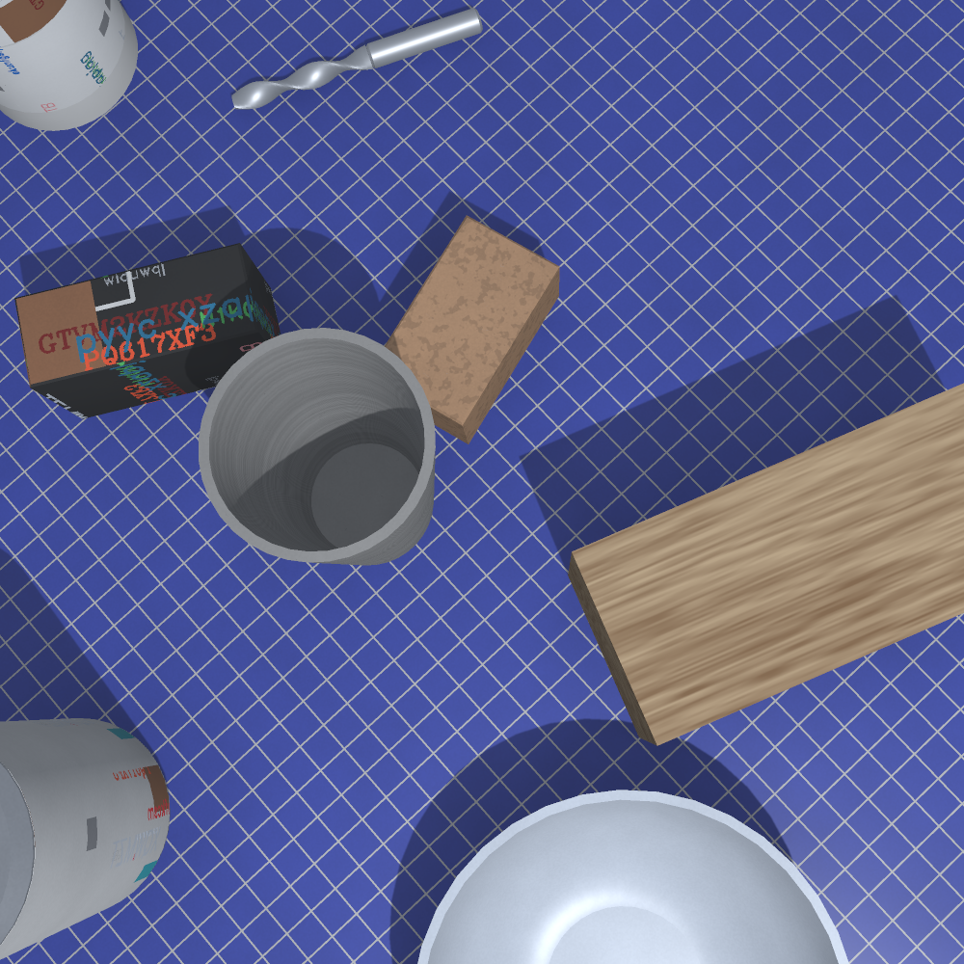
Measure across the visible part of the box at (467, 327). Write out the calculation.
Actual size ≈ 4.4 cm
Edge pixels: (416, 296), (519, 359)
Size in pixels = sqrt((519 - 416)^2 + (359 - 296)^2) = 121 px
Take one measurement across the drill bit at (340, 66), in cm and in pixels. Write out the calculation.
Actual size ≈ 9.8 cm
Edge pixels: (234, 102), (480, 19)
Size in pixels = sqrt((480 - 234)^2 + (102 - 19)^2) = 260 px
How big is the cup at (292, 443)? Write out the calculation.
Actual size ≈ 6.6 cm
Edge pixels: (198, 439), (434, 451)
Size in pixels = sqrt((434 - 198)^2 + (451 - 439)^2) = 236 px
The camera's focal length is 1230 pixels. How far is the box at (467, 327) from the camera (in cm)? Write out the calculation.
Depth = focal length * actual size / size in pixels = 1230 * 4.4 / 121 = 44.7 cm
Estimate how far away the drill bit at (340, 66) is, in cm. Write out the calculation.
Depth = focal length * actual size / size in pixels = 1230 * 9.8 / 260 = 46.4 cm
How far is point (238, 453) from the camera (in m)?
0.365
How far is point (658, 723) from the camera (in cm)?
35.2
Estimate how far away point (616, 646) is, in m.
0.356
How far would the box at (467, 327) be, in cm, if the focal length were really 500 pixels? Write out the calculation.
Depth = focal length * actual size / size in pixels = 500 * 4.4 / 121 = 18.2 cm
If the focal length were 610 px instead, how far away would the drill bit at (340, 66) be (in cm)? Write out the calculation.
Depth = focal length * actual size / size in pixels = 610 * 9.8 / 260 = 23.0 cm
